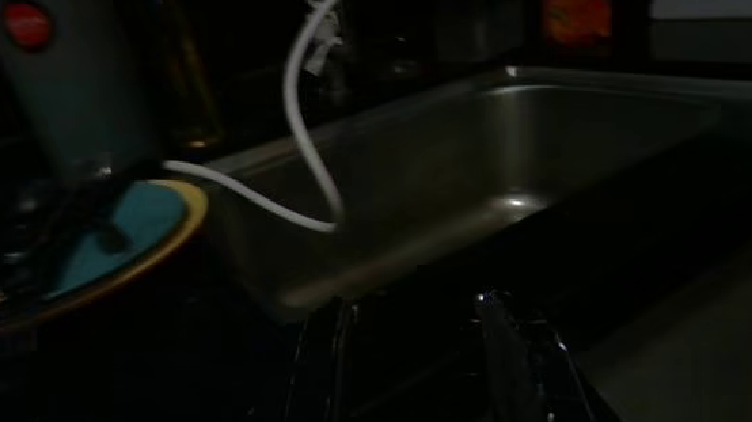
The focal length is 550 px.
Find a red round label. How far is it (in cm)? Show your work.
Pixel: (27, 25)
Opposite edges: (28, 4), (28, 49)
Size in the image = 49 − 4 = 45 px
Physical size ≈ 3.6 cm
Depth = focal length × physical size ÷ size in the image = 550 × 3.6 ÷ 45 = 44.0 cm
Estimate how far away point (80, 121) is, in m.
0.51
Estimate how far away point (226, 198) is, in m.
0.60
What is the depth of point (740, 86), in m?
0.54
